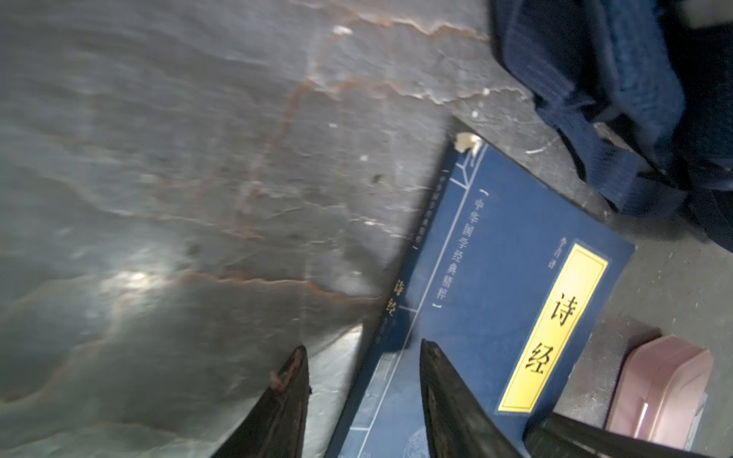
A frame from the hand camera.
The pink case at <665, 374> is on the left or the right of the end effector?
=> right
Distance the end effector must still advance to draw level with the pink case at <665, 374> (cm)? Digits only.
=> 5.8
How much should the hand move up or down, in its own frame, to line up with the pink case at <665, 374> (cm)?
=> 9.6 down
